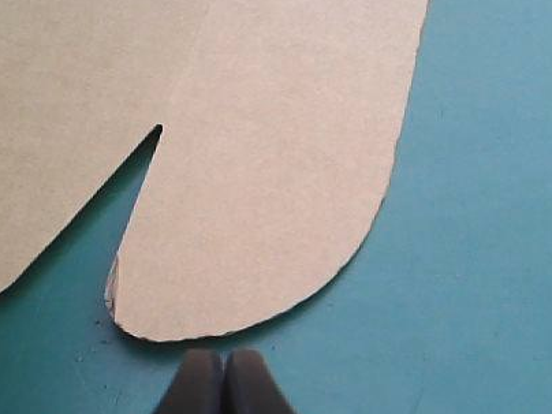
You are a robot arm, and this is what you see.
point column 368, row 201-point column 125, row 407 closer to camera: Point column 125, row 407
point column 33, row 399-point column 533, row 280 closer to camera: Point column 33, row 399
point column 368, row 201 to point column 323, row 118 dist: 2 inches
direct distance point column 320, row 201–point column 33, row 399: 5 inches
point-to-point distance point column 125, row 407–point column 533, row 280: 6 inches
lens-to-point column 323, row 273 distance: 11 inches
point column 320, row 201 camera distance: 11 inches
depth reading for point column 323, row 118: 12 inches
